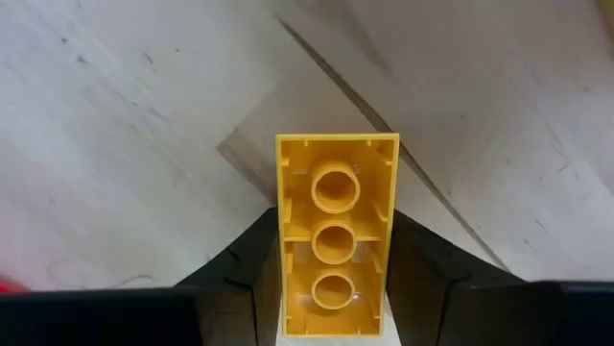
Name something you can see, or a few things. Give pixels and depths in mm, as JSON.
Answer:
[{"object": "yellow block", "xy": [335, 235], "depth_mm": 91}]

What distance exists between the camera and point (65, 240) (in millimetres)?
118

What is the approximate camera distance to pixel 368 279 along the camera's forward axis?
9.4 centimetres

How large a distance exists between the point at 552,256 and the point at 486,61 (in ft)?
0.245

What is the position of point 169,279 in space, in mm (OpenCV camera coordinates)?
(-53, 42, 121)

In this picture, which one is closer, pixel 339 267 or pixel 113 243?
pixel 339 267

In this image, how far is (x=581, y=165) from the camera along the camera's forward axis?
0.102 m

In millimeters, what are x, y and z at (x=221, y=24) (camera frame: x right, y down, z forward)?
(-25, -45, 95)

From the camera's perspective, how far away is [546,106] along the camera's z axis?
9.8cm

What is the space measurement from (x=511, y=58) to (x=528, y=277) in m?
0.079

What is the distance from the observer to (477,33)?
0.304 ft

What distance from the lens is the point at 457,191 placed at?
107 mm

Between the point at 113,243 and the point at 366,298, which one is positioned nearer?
the point at 366,298

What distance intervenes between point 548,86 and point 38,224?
0.183m

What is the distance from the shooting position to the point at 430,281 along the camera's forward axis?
0.220ft

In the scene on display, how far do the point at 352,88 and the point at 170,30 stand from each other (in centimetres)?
5.9

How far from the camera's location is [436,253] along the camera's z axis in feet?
0.234
